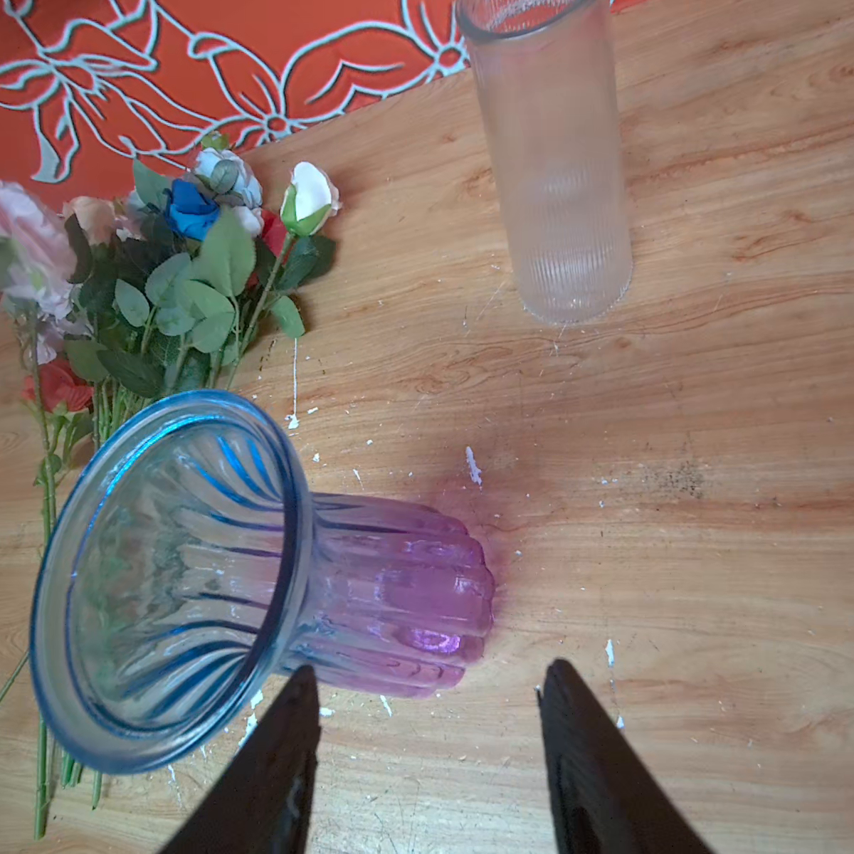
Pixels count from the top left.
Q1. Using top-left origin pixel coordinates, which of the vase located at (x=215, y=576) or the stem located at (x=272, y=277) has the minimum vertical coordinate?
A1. the stem

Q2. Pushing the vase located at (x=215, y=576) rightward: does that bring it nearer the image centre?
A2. yes

